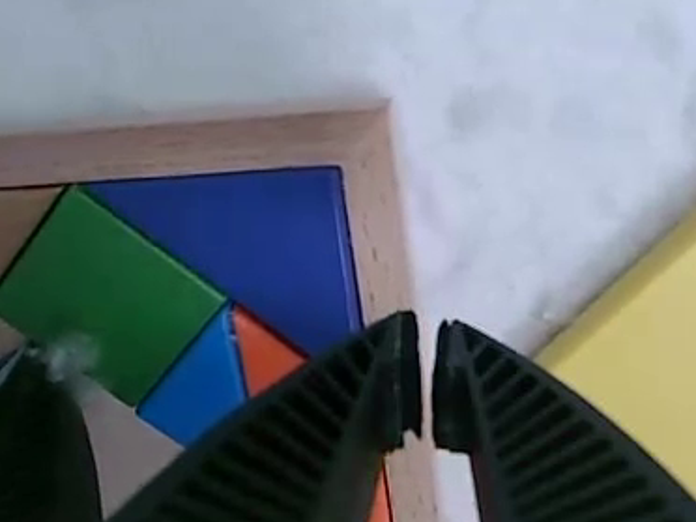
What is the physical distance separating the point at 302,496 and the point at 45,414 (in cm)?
10.1

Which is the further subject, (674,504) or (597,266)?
(597,266)

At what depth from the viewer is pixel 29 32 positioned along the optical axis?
165 mm

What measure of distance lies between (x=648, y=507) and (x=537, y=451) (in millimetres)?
14

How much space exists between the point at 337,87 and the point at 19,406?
3.45 inches

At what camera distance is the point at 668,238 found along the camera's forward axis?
0.507ft

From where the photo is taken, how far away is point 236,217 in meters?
0.159

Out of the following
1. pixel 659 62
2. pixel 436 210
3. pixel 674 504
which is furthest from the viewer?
pixel 436 210

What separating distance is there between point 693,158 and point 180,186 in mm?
93

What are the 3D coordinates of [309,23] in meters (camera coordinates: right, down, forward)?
(-0.007, -0.042, 0.148)

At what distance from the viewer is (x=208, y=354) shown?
0.174m

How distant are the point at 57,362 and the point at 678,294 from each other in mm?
124

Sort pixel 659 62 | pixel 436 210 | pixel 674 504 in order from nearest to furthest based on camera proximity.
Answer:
pixel 674 504 < pixel 659 62 < pixel 436 210

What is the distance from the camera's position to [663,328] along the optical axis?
0.518 feet

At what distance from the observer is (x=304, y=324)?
16.8 centimetres

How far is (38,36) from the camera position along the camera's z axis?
16.5 centimetres

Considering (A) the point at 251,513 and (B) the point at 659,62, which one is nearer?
(A) the point at 251,513

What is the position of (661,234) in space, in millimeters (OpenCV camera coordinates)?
(59, -5, 155)

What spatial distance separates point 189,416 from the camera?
7.17 inches

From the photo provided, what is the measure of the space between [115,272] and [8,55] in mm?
46

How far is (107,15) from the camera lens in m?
0.159

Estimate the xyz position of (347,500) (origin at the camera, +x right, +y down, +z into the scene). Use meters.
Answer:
(0.000, 0.029, 0.106)

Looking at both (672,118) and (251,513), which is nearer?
(251,513)
